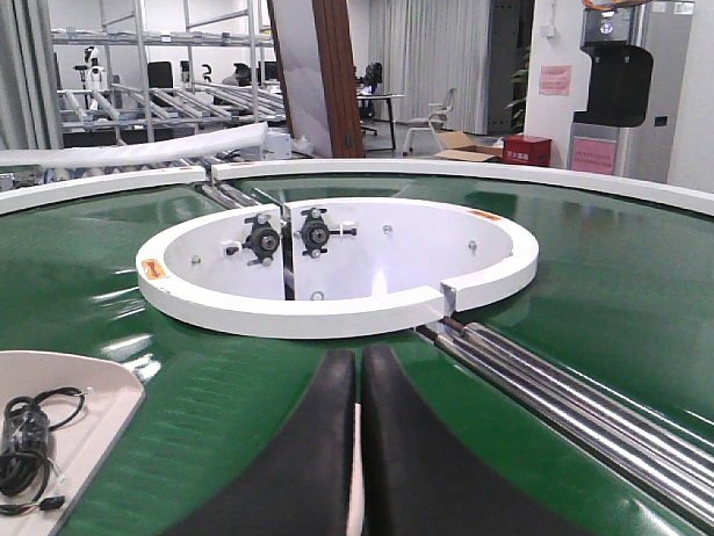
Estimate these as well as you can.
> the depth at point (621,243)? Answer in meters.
1.051 m.
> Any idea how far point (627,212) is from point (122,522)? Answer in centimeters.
116.1 cm.
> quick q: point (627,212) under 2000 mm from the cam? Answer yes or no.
Yes.
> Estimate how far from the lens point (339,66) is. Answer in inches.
80.4 in.
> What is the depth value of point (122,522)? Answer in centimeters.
42.3 cm.
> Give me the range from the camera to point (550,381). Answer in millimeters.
599 mm.
